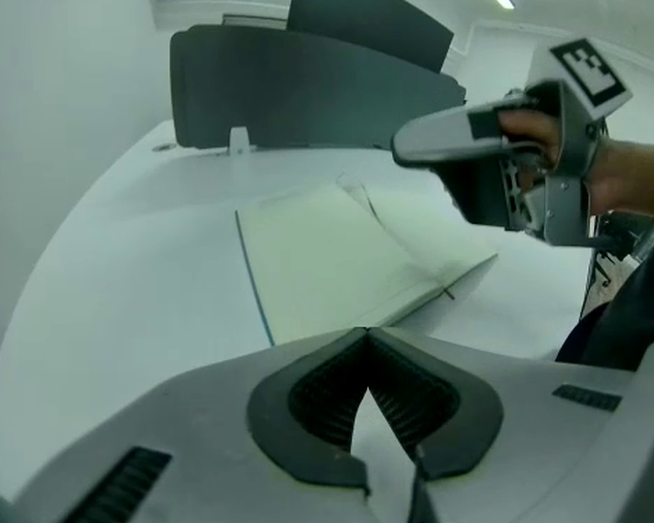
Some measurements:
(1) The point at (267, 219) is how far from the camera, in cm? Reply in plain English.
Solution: Measured from the camera, the point at (267, 219) is 25.6 cm away.
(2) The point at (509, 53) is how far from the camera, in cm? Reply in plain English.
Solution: Measured from the camera, the point at (509, 53) is 166.2 cm away.
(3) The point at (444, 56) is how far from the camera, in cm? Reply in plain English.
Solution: Measured from the camera, the point at (444, 56) is 46.4 cm away.
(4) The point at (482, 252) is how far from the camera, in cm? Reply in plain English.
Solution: Measured from the camera, the point at (482, 252) is 23.9 cm away.
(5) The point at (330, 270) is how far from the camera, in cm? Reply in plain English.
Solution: Measured from the camera, the point at (330, 270) is 20.5 cm away.
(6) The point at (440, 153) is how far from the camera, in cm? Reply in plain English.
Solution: Measured from the camera, the point at (440, 153) is 12.0 cm away.
